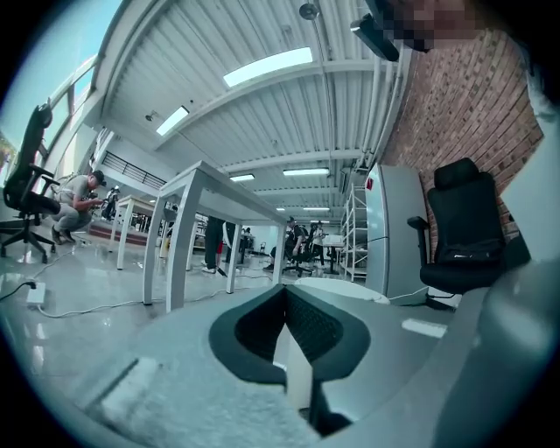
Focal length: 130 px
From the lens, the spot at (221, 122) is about 2.29 meters away.
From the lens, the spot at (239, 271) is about 2.18 meters away.
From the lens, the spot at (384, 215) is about 1.10 meters away.
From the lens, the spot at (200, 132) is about 2.51 meters away.
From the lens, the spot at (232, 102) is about 1.84 meters away.
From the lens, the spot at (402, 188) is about 1.10 meters away.
